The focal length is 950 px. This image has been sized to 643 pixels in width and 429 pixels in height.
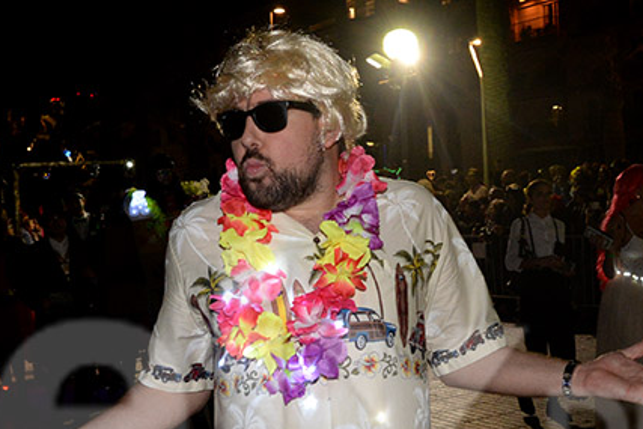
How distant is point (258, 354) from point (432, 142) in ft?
146

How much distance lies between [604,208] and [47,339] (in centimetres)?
692

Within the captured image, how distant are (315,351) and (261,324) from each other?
0.16 m

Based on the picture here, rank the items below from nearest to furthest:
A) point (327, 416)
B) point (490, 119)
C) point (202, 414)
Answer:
point (327, 416)
point (202, 414)
point (490, 119)

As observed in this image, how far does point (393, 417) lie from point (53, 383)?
25.3 ft

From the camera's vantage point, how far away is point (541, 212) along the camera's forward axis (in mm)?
8310

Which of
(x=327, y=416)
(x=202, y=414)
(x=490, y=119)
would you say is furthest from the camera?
(x=490, y=119)

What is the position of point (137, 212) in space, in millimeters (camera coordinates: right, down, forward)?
(-1664, -4, 8911)

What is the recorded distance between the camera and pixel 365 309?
2359mm

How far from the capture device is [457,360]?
8.09ft

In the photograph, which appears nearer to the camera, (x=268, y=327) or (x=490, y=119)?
(x=268, y=327)

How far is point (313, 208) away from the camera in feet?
8.40

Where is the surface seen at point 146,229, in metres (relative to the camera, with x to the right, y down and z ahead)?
(-1.56, 0.14, 8.79)

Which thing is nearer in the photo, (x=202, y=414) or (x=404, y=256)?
(x=404, y=256)

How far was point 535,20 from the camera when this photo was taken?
145ft

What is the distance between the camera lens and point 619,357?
2.39m

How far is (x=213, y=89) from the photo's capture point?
2584 mm

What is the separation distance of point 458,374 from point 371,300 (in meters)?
0.34

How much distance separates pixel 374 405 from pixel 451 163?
43.7 m

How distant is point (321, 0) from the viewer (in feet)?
183

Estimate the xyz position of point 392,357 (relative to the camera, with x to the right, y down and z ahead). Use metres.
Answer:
(0.17, 0.35, 2.33)

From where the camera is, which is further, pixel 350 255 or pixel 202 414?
pixel 202 414

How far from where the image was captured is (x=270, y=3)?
5664cm
